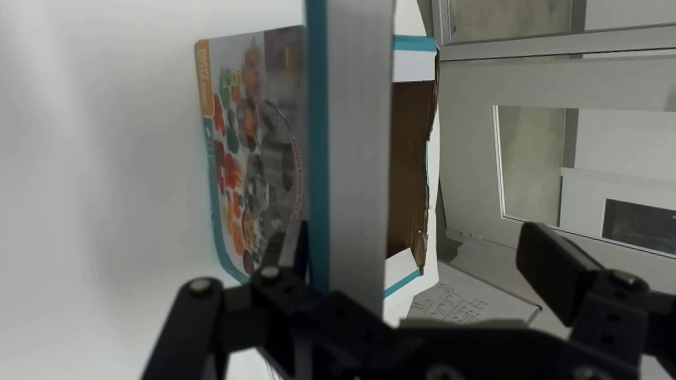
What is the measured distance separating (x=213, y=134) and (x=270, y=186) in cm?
12.2

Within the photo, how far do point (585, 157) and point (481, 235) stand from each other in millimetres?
1782

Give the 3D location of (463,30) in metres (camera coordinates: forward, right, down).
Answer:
(1.876, 0.610, -0.777)

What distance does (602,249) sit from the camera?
1.629m

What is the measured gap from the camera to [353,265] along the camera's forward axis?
0.445ft

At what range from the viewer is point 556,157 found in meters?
3.092

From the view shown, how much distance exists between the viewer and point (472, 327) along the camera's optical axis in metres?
0.098

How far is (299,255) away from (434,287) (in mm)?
1794

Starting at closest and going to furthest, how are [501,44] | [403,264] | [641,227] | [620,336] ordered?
[620,336] < [403,264] < [501,44] < [641,227]

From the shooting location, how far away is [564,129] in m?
3.076

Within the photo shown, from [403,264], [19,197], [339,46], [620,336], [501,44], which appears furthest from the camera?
[501,44]

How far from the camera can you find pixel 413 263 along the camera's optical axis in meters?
0.396

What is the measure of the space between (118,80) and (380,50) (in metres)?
0.278

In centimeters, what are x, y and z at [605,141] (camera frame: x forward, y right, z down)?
(295.1, 203.6, -37.8)

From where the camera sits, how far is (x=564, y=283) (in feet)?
0.427

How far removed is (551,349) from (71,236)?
35.0 centimetres

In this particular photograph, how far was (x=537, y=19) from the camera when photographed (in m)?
2.386

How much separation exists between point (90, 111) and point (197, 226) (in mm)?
138

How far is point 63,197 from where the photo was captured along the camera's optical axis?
0.306 meters

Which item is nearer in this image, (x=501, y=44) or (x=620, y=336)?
(x=620, y=336)

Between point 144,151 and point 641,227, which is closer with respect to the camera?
point 144,151

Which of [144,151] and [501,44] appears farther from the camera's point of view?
[501,44]

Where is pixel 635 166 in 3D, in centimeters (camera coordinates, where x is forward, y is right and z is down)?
(288.2, 221.2, -18.0)
